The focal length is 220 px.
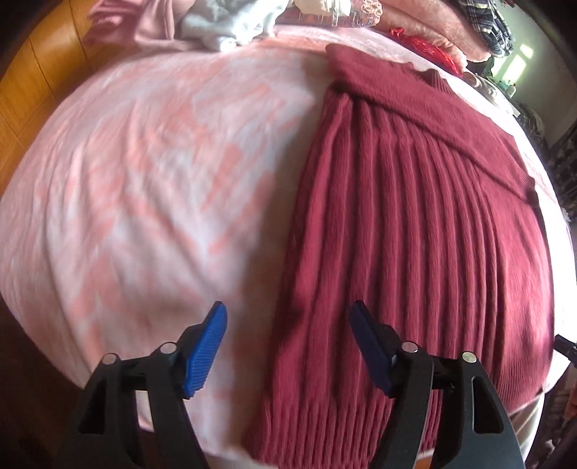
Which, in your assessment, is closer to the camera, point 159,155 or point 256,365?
point 256,365

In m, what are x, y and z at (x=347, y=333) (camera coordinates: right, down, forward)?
(0.039, 0.058, 0.132)

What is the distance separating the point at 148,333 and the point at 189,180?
12.5 cm

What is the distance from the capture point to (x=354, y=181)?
0.568 feet

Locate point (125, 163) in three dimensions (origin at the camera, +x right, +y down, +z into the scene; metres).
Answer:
(-0.166, -0.083, 0.170)

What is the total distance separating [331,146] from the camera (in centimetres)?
17.9

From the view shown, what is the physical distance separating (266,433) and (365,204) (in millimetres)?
177

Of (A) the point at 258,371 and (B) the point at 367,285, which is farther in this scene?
(B) the point at 367,285

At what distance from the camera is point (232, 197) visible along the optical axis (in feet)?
0.541

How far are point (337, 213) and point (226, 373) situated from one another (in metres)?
0.137

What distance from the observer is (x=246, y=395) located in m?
0.116

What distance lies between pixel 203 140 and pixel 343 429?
0.848 ft

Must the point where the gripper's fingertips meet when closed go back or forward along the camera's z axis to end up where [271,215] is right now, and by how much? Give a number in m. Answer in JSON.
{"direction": "forward", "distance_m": 0.032}

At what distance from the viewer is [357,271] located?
0.148 m

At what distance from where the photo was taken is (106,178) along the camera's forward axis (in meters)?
0.163

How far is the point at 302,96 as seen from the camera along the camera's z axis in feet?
0.721

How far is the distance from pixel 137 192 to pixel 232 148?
0.096m

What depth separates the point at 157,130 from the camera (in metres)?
0.186

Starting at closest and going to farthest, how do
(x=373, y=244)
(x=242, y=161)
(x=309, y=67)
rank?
(x=373, y=244), (x=242, y=161), (x=309, y=67)

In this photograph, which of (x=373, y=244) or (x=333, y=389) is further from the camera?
(x=373, y=244)

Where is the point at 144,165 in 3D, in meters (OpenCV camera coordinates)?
(-0.137, -0.077, 0.170)

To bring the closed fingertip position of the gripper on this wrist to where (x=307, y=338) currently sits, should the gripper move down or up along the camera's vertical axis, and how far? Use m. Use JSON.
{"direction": "down", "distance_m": 0.023}

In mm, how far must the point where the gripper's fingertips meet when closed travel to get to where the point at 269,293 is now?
18

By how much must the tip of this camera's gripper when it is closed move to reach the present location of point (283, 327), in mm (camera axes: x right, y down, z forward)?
(-3, 14, -5)

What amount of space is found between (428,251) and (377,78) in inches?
9.47

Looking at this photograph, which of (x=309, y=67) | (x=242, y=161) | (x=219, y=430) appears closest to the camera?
(x=219, y=430)

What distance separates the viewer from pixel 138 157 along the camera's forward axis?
172mm
